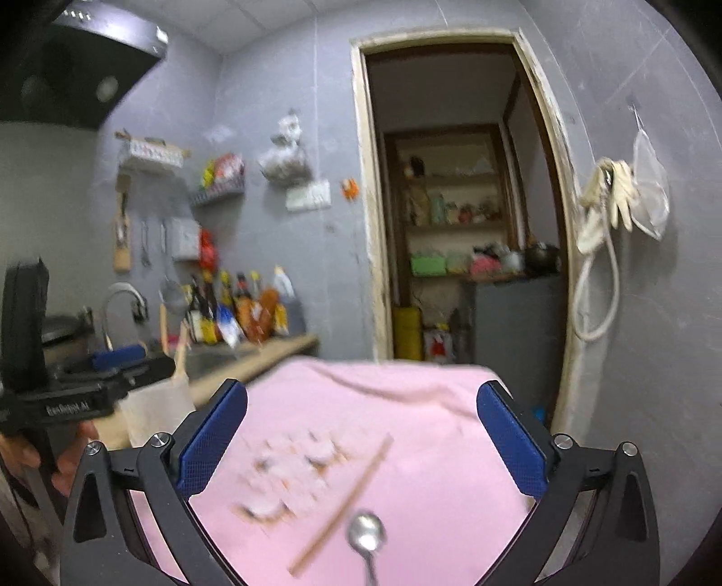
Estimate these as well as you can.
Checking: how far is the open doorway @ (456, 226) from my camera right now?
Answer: 2.001 m
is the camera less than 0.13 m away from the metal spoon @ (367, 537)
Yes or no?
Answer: No
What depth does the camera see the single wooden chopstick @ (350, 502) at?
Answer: 0.235 m
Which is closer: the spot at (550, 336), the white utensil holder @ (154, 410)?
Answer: The white utensil holder @ (154, 410)
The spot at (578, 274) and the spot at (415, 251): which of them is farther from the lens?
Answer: The spot at (415, 251)
